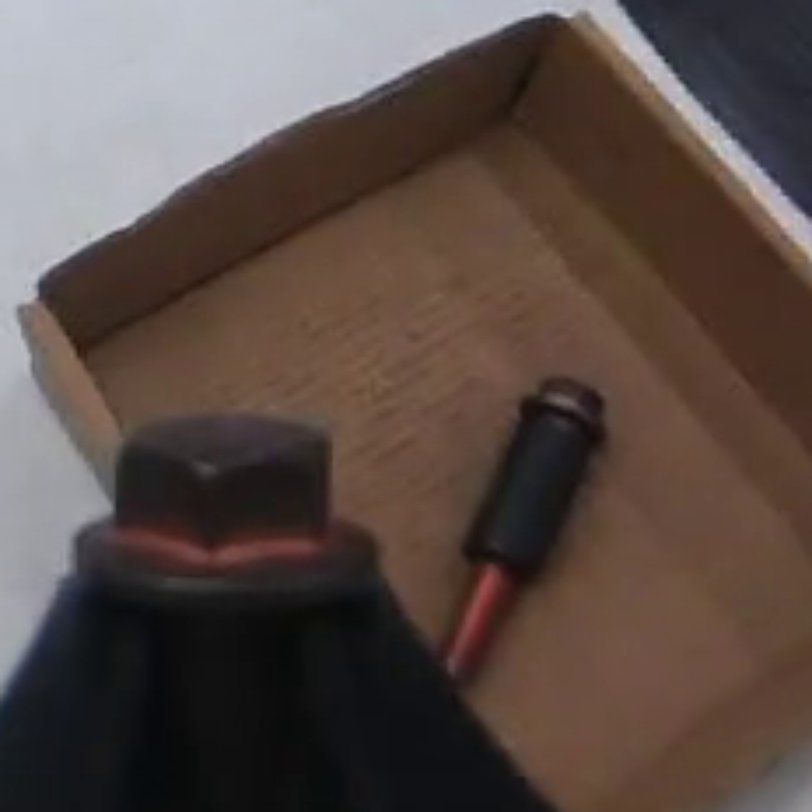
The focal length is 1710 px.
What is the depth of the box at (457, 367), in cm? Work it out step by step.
Physical size ≈ 16.6 cm
Edge pixels: (259, 140), (788, 746)
Apparent size = √((788 - 259)² + (746 - 140)²) = 804 px
Depth = focal length × physical size / apparent size = 1710 × 16.6 / 804 = 35.3 cm
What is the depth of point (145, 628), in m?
0.10
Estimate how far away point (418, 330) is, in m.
0.41
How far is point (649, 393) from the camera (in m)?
0.41
